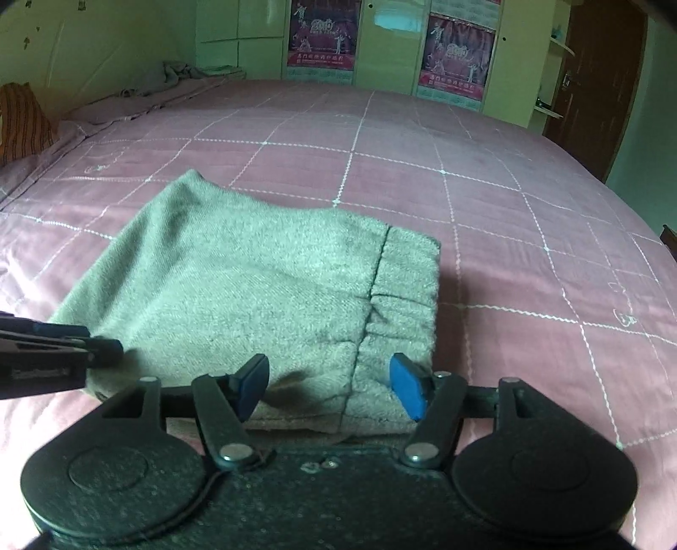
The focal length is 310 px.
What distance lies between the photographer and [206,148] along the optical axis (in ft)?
1.587

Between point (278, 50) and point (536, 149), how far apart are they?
1454 millimetres

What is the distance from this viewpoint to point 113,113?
2.167ft

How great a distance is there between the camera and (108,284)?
215 mm

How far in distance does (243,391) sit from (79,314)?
0.656 ft

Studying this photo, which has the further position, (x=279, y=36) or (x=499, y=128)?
(x=279, y=36)

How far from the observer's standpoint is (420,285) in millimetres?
198

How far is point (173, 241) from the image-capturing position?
0.260 meters

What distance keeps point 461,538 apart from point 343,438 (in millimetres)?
123

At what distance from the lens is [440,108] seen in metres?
0.954

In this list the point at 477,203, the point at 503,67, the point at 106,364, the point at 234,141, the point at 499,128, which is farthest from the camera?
the point at 503,67

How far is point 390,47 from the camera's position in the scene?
131.4 cm

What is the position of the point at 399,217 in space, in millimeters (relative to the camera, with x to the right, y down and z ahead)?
(76, -86, 372)

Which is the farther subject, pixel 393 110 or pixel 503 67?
pixel 503 67

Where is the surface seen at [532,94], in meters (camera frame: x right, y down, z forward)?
(1.149, -1.138, 1.326)

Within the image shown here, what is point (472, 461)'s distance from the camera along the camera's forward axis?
0.168 ft

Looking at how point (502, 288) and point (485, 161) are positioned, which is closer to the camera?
point (502, 288)

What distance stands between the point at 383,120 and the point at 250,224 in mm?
551

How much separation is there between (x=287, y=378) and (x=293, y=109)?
746 millimetres

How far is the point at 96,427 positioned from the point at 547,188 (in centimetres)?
72.1

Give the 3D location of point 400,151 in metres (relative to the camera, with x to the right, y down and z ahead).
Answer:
(0.113, -0.245, 0.520)

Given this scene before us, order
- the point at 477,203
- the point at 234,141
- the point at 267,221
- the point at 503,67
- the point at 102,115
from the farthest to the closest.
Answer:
the point at 503,67
the point at 102,115
the point at 234,141
the point at 477,203
the point at 267,221

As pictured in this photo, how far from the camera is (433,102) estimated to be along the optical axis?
1031mm
